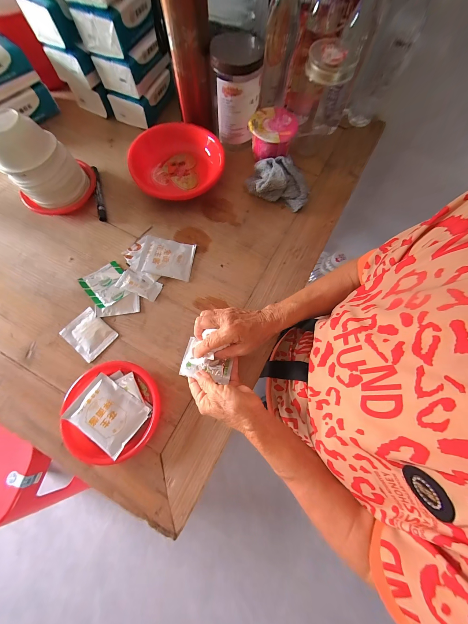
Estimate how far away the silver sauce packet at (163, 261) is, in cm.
42.9
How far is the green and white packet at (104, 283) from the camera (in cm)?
41.3
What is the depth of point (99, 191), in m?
0.461
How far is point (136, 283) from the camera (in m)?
0.410
